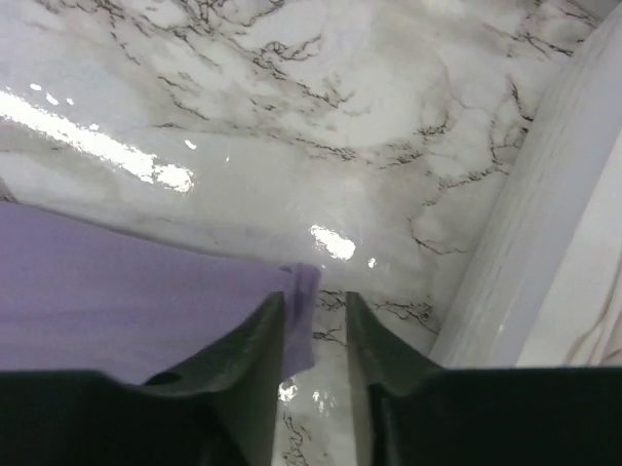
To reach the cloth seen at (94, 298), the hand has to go left.
